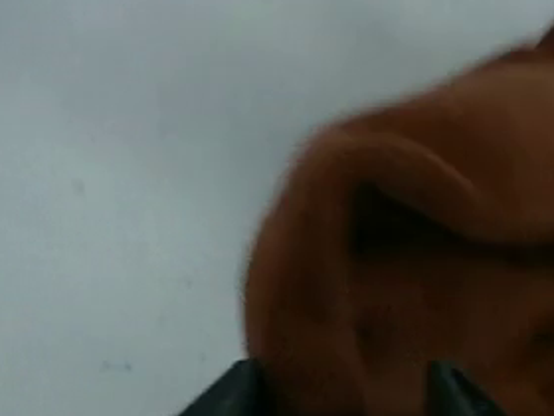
Input: what is distance of pixel (549, 232) to the camera
Output: Estimated at 0.203 meters.
Input: How far does pixel (208, 141) lie from the point of view of this shot?
Output: 0.325 meters.
Input: How far apart are pixel (549, 232) and pixel (458, 199) in real space, point to point?
Output: Around 0.038 meters, point to point.
Input: Tell me the distance between pixel (537, 38) and pixel (208, 141).
Output: roughly 0.134 meters
Input: When you look at this photo, can you tell me which of the two, pixel (36, 383) or pixel (537, 38), is positioned farther away from the camera that took it?
Output: It's pixel (36, 383).
Input: What is the distance between the camera and pixel (533, 308)?
Output: It's roughly 0.215 meters from the lens.
Input: If I'm looking through this camera, how far away is pixel (458, 199)?
Output: About 0.180 meters.
Input: What is the distance between the camera and pixel (519, 151)?
Output: Estimated at 0.196 meters.
